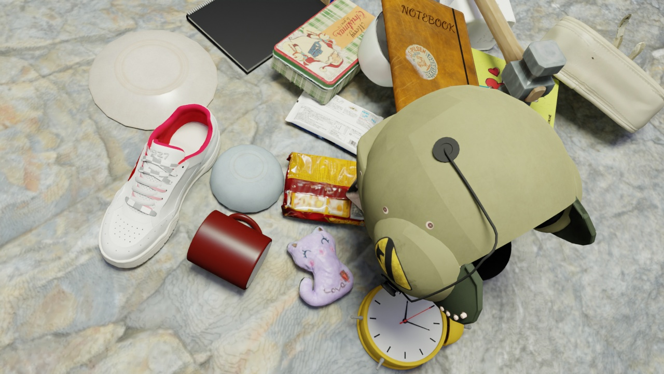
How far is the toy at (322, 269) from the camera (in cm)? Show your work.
Edges: (301, 238), (334, 301)
True span ≈ 9.5 cm
Span in pixels = √((334 - 301)² + (301 - 238)²) = 71 px
Focal length ≈ 480 px
Distance = focal length · true span / span in pixels = 480 · 9.5 / 71 = 64.2 cm
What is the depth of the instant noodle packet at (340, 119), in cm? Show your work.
Edges: (297, 101), (364, 133)
True span ≈ 11.9 cm
Span in pixels = √((364 - 297)² + (133 - 101)²) = 74 px
Distance = focal length · true span / span in pixels = 480 · 11.9 / 74 = 77.2 cm
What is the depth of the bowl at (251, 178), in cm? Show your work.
Edges: (209, 178), (284, 178)
True span ≈ 10.6 cm
Span in pixels = 284 - 209 = 75 px
Distance = focal length · true span / span in pixels = 480 · 10.6 / 75 = 67.8 cm
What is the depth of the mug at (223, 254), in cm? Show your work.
Edges: (198, 228), (263, 262)
True span ≈ 9.5 cm
Span in pixels = √((263 - 198)² + (262 - 228)²) = 73 px
Distance = focal length · true span / span in pixels = 480 · 9.5 / 73 = 62.5 cm
